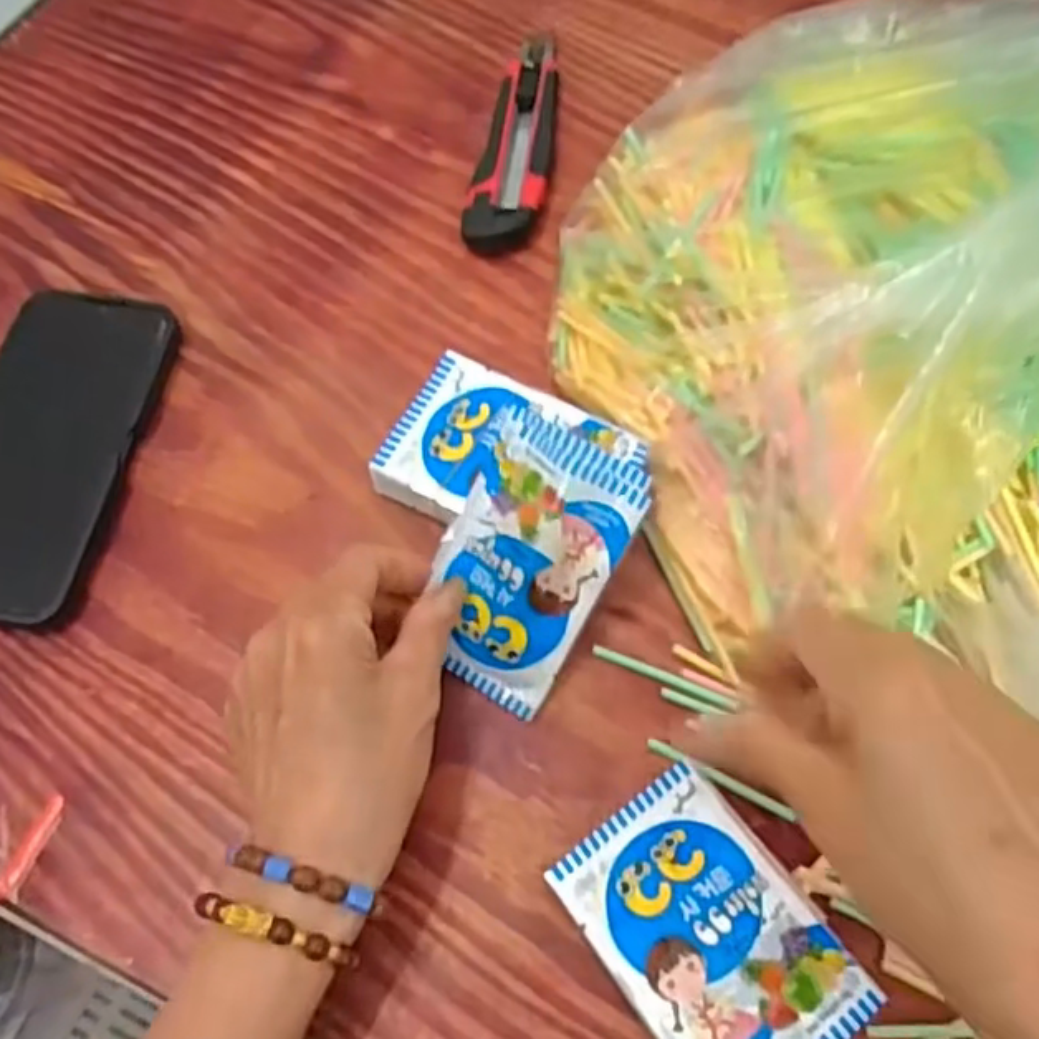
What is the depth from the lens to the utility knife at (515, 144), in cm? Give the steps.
Edge pixels: (550, 36), (489, 254)
Actual size across the line of sight ≈ 12.4 cm
Size in pixels = √((550 − 489)² + (254 − 36)²) = 226 px
Focal length ≈ 960 px
Distance = focal length × actual size / size in pixels = 960 × 12.4 / 226 = 52.7 cm
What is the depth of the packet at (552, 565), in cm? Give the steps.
Edge pixels: (588, 439), (458, 677)
Actual size across the line of sight ≈ 10.9 cm
Size in pixels = √((588 − 458)² + (677 − 439)²) = 271 px
Distance = focal length × actual size / size in pixels = 960 × 10.9 / 271 = 38.6 cm
